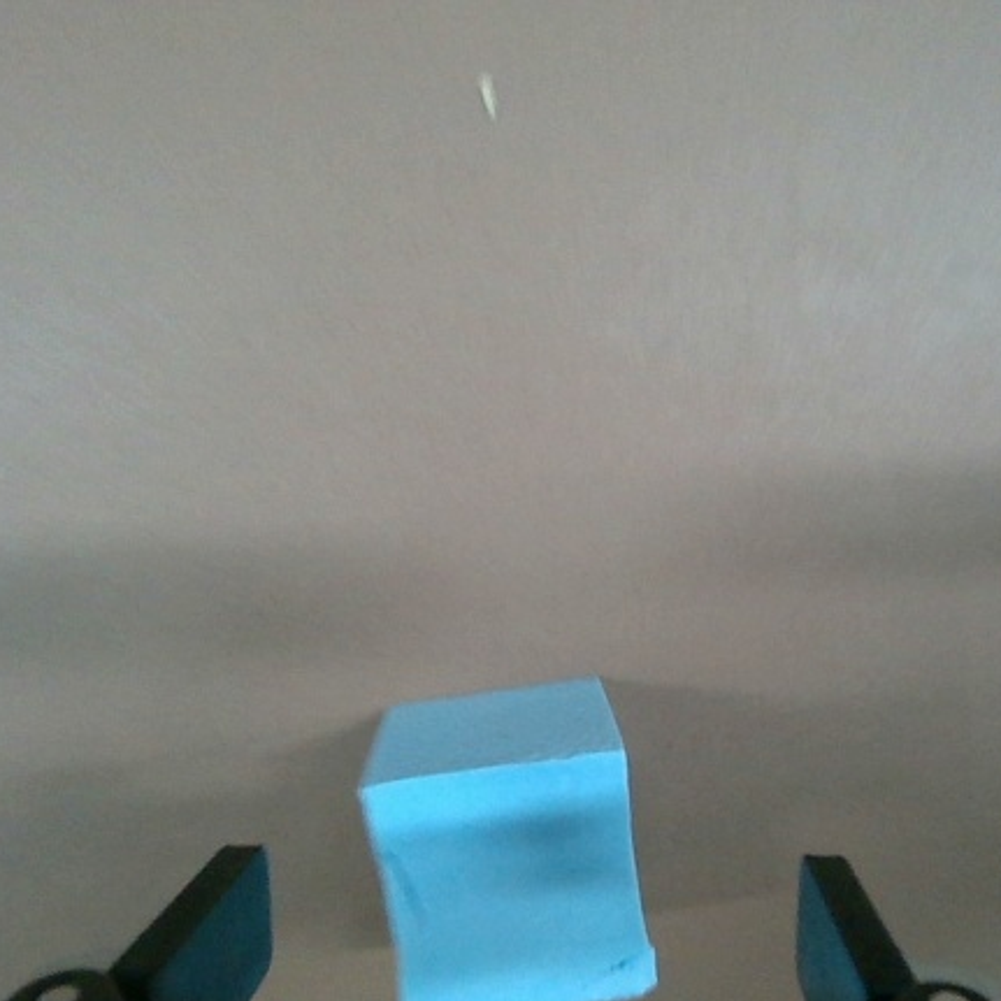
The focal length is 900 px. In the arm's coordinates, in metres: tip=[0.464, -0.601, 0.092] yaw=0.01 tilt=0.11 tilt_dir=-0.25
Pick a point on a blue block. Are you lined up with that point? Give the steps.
Blue block: at (507, 858)
Spot straight below the gripper: (530, 844)
Offset right in the image ~ -0.005 m
Offset up in the image ~ -0.003 m
Image right, in the arm's axes = (cos(yaw), sin(yaw)) = (cos(0.01), sin(0.01)) = (1.000, 0.010)
Image up, in the arm's axes = (-sin(yaw), cos(yaw)) = (-0.010, 1.000)
Move = offset right * image right + offset up * image up = -0.005 * (1.000, 0.010) + (-0.003) * (-0.010, 1.000) = (-0.005, -0.003) m
Target = tip + move = (0.464, -0.601) + (-0.005, -0.003) = (0.459, -0.604) m
Distance to move = sqrt((-0.005)**2 + (-0.003)**2) = 0.006 m
Lined up (within 0.02 m)? 0.006 < 0.02, so yes
